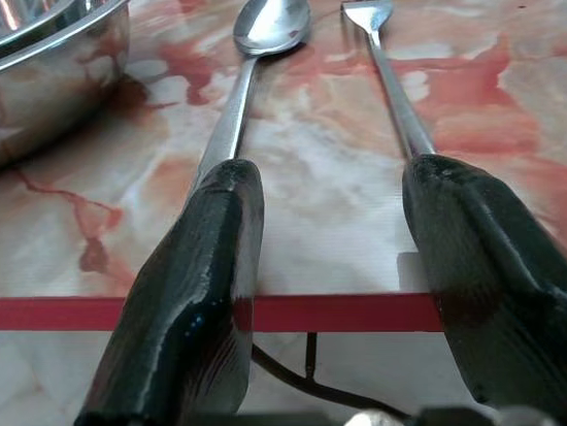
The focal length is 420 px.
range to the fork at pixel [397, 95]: 0.160 metres.
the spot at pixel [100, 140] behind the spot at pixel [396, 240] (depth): 0.062 metres.
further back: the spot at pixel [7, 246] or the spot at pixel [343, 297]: The spot at pixel [7, 246].
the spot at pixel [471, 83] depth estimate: 0.169 metres.
